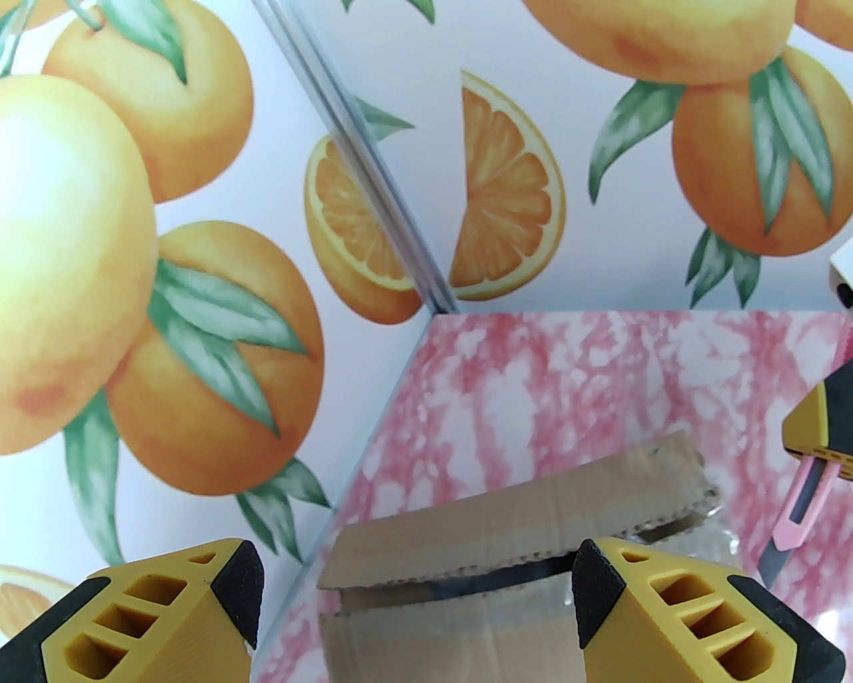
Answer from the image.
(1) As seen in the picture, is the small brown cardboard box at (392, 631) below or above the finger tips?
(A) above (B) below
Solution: B
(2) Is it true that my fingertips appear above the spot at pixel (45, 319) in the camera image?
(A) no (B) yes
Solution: A
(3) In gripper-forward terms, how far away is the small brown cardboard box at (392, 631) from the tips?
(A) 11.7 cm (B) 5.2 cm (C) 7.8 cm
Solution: B
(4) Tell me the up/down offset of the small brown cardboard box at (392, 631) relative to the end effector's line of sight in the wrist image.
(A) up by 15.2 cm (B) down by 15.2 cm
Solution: B
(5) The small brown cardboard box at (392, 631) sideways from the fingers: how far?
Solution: left by 0.5 cm
